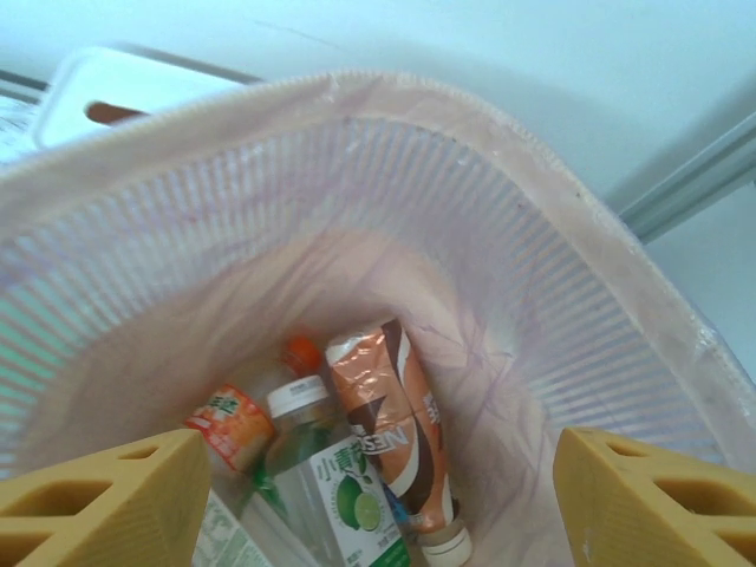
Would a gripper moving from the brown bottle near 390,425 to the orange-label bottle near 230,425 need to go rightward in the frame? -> no
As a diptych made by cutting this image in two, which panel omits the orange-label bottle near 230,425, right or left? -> right
